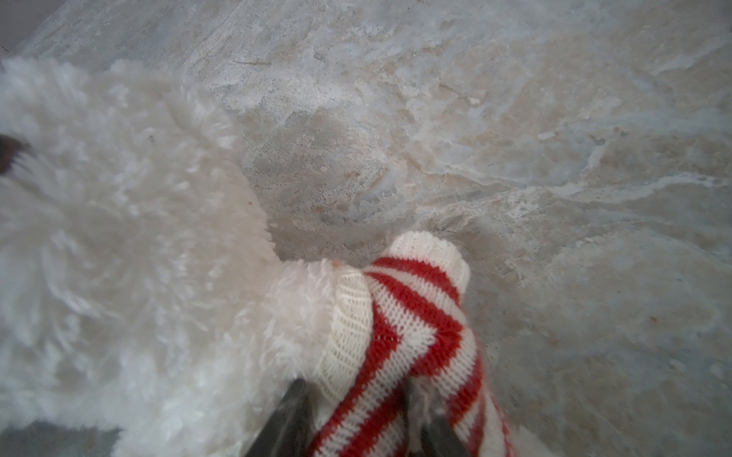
For this image, determine the depth of the surface at column 448, row 237. (in mm) Digits only.
=> 170
What's the camera depth reading for the surface at column 376, row 51, in mm? Digits only.
=> 235
Give me the range from the camera to the surface at column 127, row 162. (in mm) Digits only.
=> 70
Find out if the surface at column 309, row 169 is farther than 85mm from the camera
Reply YES or NO.
=> YES
Next, the distance between the surface at column 376, row 51 and the surface at column 127, row 162. (in mm) Digits only.
=> 220
